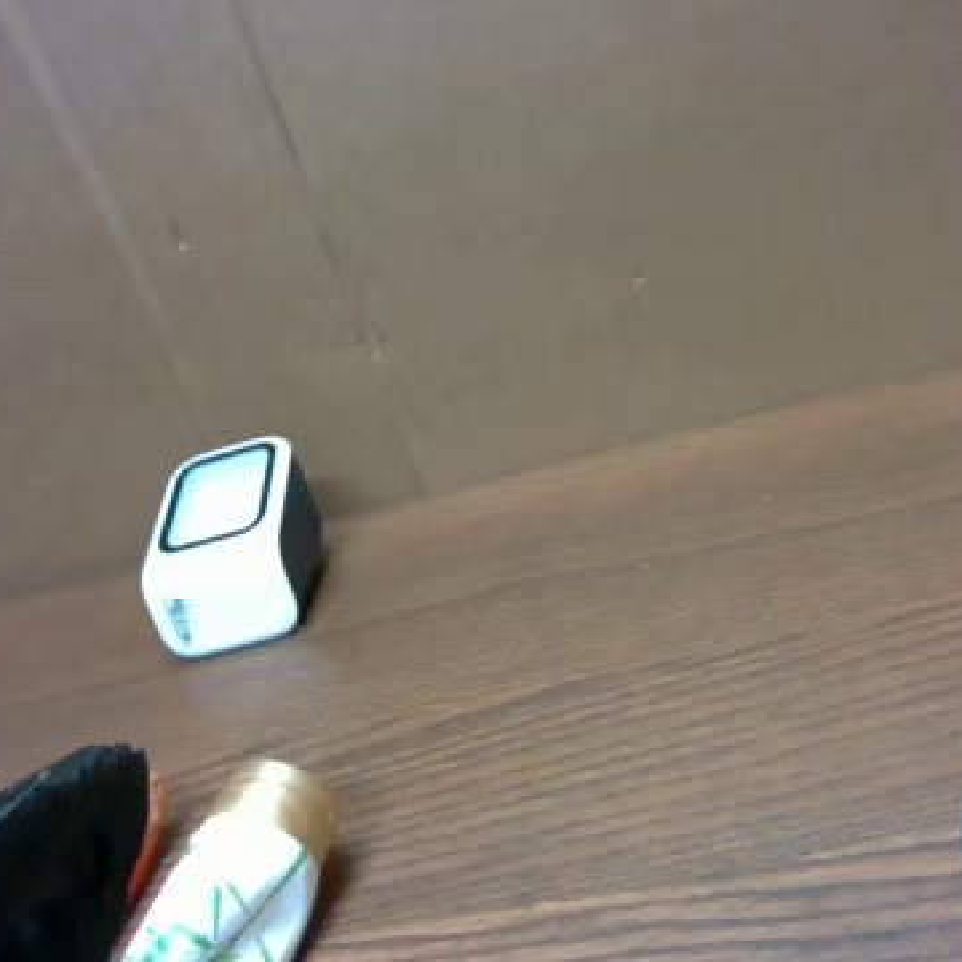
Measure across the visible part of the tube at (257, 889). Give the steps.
True size ≈ 4.9 cm
Edge pixels: (186, 850), (308, 917)
Apparent size = √((308 − 186)² + (917 − 850)²) = 139 px
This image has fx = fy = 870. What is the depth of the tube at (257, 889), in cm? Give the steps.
Distance from the camera = focal length × true size ÷ apparent size = 870 × 4.9 ÷ 139 = 30.7 cm
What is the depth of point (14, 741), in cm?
50.7
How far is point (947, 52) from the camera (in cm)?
52.8
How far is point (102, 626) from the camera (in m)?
0.61
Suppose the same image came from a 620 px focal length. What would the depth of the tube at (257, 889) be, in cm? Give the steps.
Distance from the camera = focal length × true size ÷ apparent size = 620 × 4.9 ÷ 139 = 21.9 cm
